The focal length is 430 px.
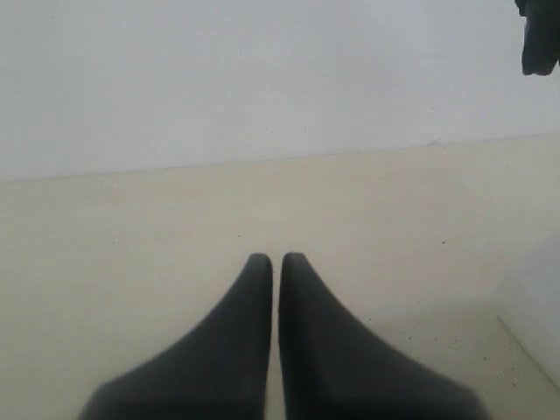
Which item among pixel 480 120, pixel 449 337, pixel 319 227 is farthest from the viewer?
pixel 480 120

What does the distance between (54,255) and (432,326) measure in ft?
1.362

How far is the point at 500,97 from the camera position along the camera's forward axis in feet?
2.349

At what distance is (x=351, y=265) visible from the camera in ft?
1.507

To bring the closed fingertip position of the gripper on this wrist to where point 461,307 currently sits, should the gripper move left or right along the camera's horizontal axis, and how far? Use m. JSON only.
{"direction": "right", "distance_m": 0.168}

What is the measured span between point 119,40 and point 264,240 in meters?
0.343

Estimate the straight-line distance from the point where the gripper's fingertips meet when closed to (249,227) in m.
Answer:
0.417

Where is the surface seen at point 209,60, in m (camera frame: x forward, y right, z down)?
(0.626, -0.097, -0.188)

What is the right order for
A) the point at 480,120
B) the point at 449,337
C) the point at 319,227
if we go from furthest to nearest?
the point at 480,120 > the point at 319,227 > the point at 449,337

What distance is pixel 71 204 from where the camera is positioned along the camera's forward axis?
2.014ft

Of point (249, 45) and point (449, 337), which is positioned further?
point (249, 45)

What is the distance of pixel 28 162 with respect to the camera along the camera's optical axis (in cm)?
67.2

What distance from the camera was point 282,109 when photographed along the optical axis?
68.0 cm

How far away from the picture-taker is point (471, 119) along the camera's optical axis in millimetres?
732

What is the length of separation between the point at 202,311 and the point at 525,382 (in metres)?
0.272

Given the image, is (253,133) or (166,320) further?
(253,133)

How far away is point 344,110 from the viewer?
27.37 inches

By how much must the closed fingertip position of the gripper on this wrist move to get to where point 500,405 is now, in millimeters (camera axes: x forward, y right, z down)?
(192, 158, 122)

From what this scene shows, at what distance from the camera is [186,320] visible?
15.75 inches

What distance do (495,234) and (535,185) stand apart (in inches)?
6.12

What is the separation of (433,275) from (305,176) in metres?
0.269

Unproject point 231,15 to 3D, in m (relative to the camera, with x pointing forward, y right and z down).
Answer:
(0.602, -0.062, -0.243)

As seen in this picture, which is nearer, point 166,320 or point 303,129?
point 166,320

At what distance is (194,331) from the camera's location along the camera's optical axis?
0.074 metres

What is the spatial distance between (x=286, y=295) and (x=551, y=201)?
1.902 feet

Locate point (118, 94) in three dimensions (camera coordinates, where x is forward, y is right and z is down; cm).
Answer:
(63.3, -23.0, -14.0)

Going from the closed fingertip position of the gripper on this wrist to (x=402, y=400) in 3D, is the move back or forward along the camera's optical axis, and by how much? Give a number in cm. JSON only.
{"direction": "back", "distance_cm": 6.7}
